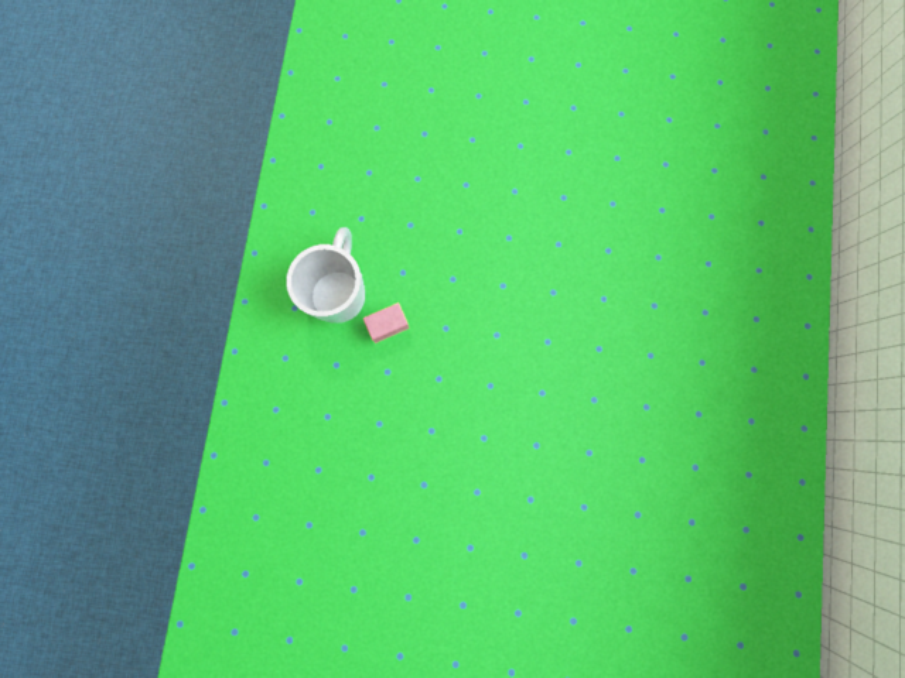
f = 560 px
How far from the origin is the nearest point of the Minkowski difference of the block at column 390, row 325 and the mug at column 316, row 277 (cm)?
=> 1.1 centimeters
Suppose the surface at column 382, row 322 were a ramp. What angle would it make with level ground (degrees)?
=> 0°
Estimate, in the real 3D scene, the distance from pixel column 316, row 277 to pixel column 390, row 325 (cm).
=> 10.4 centimeters
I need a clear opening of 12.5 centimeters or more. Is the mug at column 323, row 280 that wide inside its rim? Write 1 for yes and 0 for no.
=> 0
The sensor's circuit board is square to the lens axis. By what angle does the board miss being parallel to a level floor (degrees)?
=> 9°
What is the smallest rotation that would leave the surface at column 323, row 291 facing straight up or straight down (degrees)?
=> 1°
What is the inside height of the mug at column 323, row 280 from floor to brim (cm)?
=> 6.7 centimeters
